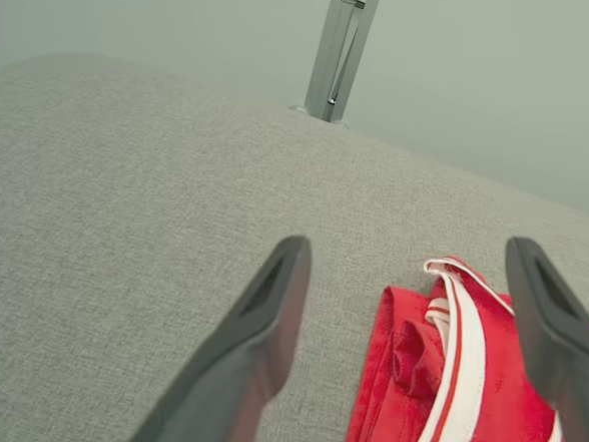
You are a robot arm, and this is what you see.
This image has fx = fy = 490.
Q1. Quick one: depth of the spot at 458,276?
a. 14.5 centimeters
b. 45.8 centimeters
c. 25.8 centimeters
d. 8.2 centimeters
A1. c

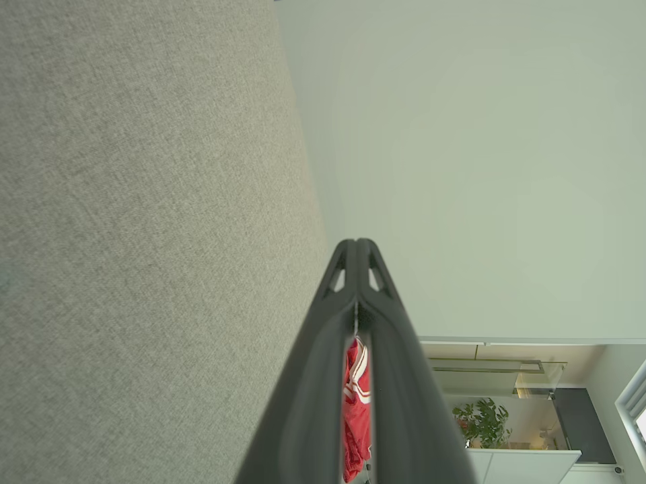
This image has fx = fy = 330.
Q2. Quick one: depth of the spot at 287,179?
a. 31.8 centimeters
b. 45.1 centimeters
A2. a

